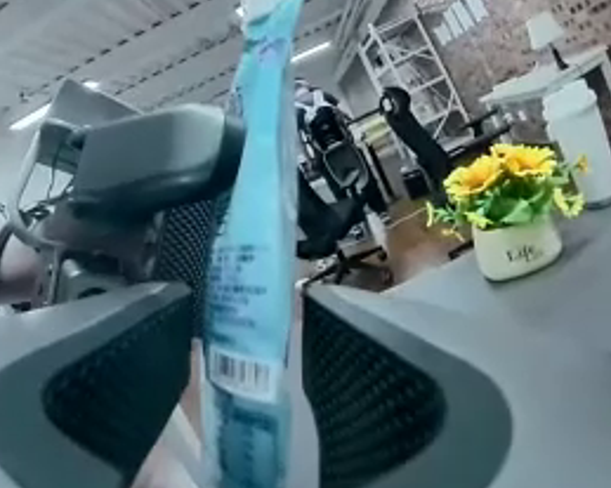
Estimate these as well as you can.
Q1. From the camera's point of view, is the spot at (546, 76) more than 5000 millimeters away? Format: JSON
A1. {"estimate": false}

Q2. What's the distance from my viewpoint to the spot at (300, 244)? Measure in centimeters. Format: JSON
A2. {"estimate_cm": 221.8}

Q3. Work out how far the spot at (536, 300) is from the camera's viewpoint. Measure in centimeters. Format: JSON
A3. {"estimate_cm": 43.0}

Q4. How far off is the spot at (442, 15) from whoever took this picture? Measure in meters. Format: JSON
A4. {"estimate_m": 3.136}

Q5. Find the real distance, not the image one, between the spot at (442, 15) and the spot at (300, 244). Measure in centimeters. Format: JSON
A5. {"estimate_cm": 290.1}

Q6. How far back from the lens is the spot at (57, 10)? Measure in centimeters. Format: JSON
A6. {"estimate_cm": 175.3}

